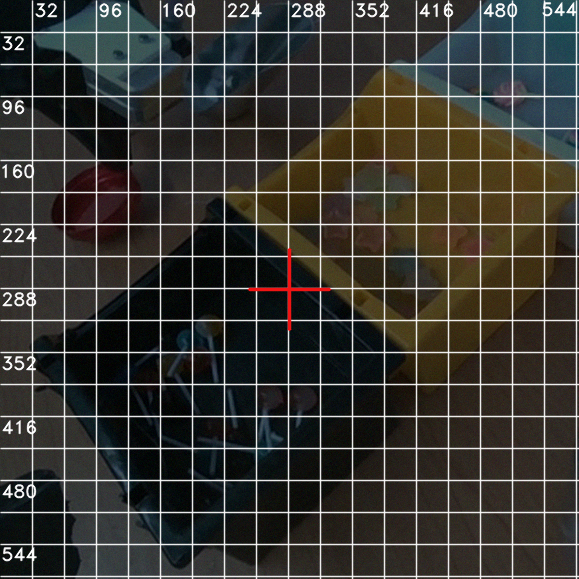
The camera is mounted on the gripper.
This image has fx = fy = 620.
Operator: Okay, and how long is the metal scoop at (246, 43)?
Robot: 108 millimetres
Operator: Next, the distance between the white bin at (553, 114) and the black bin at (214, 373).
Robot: 275 millimetres
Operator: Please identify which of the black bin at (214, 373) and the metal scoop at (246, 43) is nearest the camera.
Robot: the black bin
